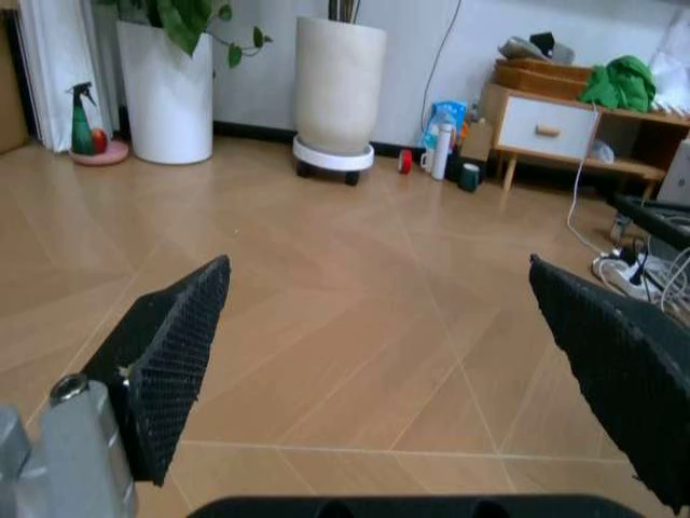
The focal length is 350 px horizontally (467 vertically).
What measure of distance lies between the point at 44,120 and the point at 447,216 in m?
1.728

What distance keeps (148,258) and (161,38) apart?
2.541 ft

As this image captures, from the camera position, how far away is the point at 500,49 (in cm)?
183.2

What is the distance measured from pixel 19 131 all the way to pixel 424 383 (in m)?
1.790

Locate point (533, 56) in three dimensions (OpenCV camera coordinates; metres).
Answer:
(0.954, -0.763, 1.717)

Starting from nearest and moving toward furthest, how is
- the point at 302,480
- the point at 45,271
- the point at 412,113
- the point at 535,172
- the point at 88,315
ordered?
1. the point at 302,480
2. the point at 88,315
3. the point at 45,271
4. the point at 412,113
5. the point at 535,172

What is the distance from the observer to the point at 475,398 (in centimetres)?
75.7

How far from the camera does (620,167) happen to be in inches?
72.05

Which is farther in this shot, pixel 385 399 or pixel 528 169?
pixel 528 169

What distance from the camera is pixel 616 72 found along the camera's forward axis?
1.819 metres

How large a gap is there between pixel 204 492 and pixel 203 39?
140.9 cm

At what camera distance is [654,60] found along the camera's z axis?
6.514ft

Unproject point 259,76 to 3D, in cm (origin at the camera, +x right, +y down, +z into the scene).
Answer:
(-46.2, -77.7, 194.2)

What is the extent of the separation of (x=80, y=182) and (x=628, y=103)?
255.1 cm

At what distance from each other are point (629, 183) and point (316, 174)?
1.910 meters

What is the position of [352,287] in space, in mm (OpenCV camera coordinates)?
(30, 57, 1008)

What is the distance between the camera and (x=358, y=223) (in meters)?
1.338

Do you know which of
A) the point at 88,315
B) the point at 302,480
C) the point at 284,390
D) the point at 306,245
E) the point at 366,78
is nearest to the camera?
the point at 302,480

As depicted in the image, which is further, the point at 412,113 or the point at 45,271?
the point at 412,113

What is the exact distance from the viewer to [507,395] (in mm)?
774

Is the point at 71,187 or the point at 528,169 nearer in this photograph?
the point at 71,187

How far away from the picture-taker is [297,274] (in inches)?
40.20

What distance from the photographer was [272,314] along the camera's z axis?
0.872m
